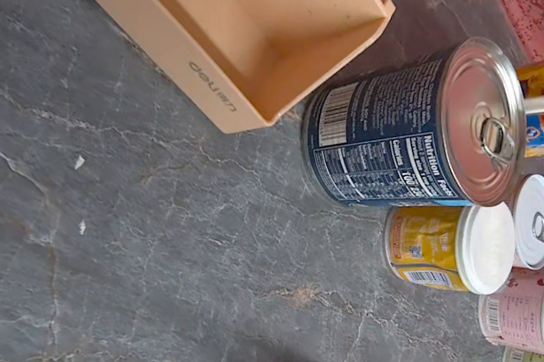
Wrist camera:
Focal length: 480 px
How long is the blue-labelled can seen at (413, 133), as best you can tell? close to 136 millimeters
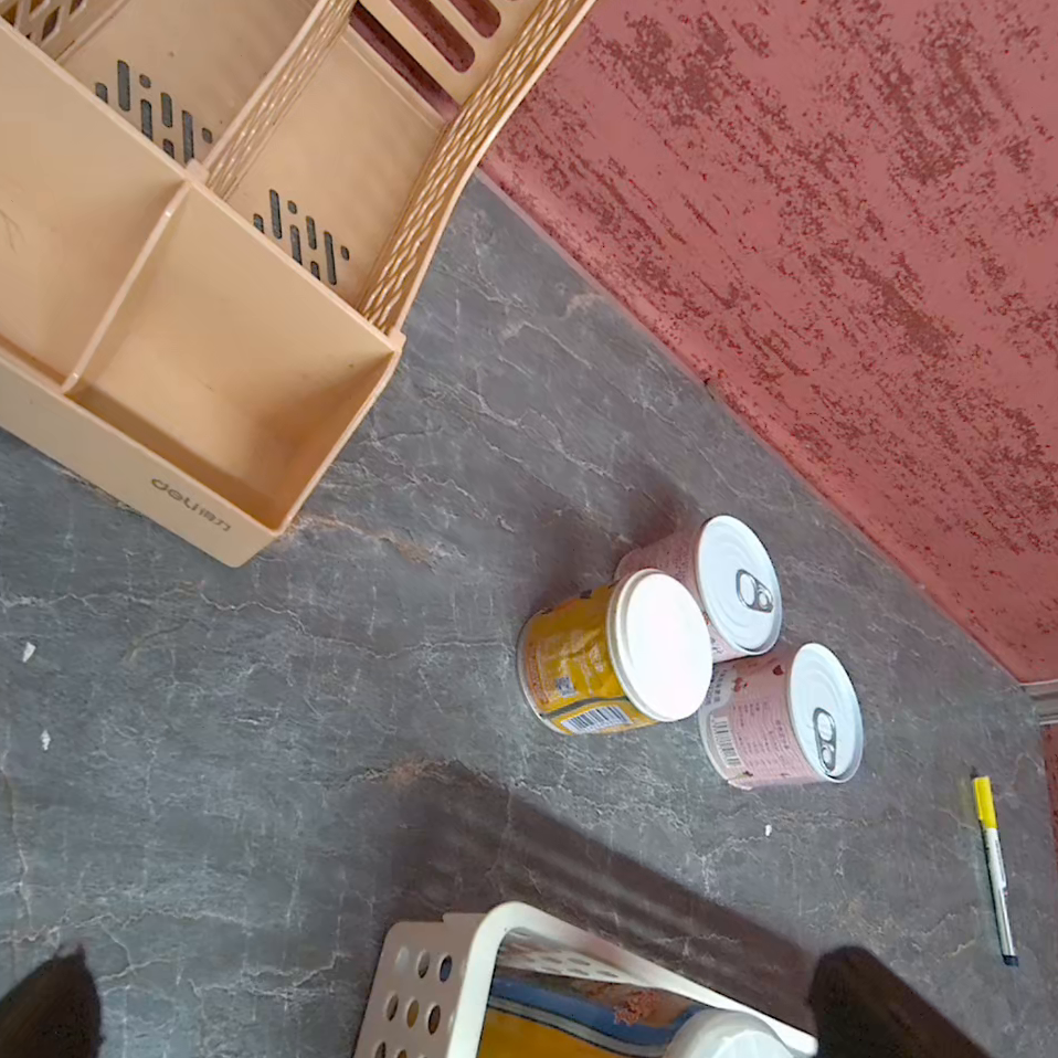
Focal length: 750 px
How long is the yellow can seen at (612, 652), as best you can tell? close to 94 millimeters
